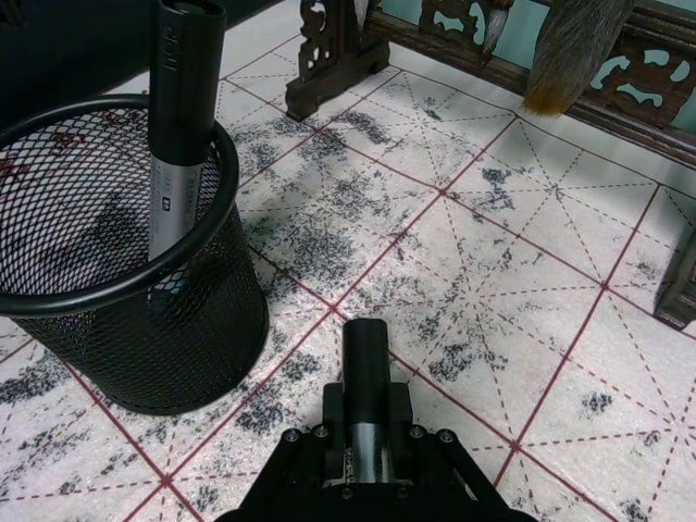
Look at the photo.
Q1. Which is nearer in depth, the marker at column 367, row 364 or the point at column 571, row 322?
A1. the marker at column 367, row 364

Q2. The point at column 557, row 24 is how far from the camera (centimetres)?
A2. around 17.1 cm

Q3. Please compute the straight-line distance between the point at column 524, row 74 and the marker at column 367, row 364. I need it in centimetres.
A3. around 17.2 cm

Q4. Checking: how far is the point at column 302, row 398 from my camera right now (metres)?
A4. around 0.181 m

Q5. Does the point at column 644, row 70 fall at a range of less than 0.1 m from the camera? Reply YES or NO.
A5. NO

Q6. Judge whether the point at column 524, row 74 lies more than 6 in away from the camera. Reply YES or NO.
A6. YES

